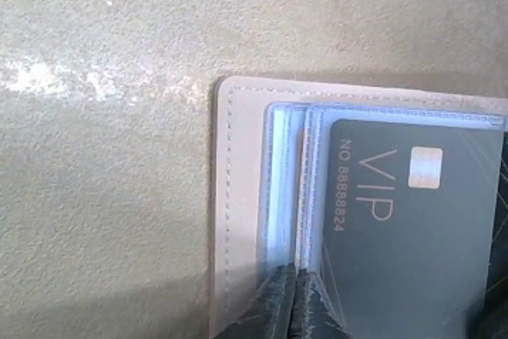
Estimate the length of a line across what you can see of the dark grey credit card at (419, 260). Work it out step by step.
Real span ≈ 4.7 cm
Edge pixels: (322, 253), (488, 266)
Apparent span = √((488 − 322)² + (266 − 253)²) = 167 px
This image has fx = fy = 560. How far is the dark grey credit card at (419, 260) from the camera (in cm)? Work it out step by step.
Distance from the camera = focal length × real span / apparent span = 560 × 4.7 / 167 = 15.8 cm
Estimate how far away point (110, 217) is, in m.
0.12
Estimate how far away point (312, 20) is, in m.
0.15
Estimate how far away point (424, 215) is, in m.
0.15
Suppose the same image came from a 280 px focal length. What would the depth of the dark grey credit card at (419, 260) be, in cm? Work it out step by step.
Distance from the camera = focal length × real span / apparent span = 280 × 4.7 / 167 = 7.9 cm
